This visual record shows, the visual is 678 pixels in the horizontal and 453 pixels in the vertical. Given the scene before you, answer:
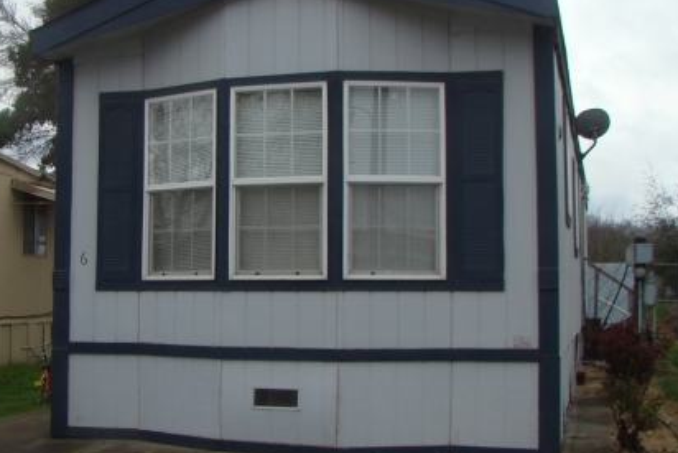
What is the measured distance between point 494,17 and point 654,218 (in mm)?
25795

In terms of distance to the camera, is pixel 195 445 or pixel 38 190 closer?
pixel 195 445

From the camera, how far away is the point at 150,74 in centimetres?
868

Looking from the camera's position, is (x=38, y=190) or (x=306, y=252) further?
(x=38, y=190)

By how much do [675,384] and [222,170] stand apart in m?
7.81

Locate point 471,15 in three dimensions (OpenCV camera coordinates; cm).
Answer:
(102, -162, 788)

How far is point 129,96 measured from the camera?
875 centimetres

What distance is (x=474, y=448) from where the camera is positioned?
7.75 meters

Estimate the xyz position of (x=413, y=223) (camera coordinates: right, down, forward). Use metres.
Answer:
(0.57, -0.03, 7.89)

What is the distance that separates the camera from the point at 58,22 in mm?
8835

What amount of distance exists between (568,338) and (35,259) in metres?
10.4

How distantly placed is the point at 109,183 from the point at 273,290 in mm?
1874

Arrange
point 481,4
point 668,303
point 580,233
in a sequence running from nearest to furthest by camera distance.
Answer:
point 481,4 → point 580,233 → point 668,303

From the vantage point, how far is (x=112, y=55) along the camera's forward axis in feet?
29.1

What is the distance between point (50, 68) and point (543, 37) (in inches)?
796

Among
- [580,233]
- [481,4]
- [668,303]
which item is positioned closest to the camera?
[481,4]

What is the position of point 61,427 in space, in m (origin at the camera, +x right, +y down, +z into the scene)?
(-2.40, 1.73, 8.85)

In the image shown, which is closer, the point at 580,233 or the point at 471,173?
the point at 471,173

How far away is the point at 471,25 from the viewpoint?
7915 millimetres

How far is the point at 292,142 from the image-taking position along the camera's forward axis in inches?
316

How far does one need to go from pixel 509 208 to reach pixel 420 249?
73 cm

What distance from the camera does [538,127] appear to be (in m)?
7.78

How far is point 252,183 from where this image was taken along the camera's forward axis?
26.4ft
